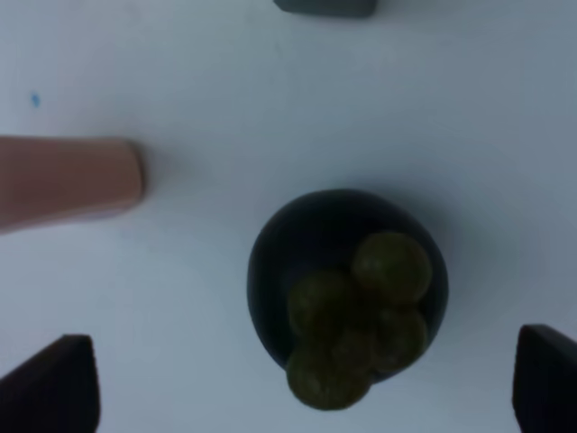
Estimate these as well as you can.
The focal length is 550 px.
the pink bottle at (68, 180) left-right relation to gripper	left
fingertip distance (the dark mangosteen at (347, 289))	3 cm
jaw tips to the pink bottle at (68, 180) forward along the approach axis	6 cm
Gripper-view vertical move to the pink bottle at (68, 180)	up
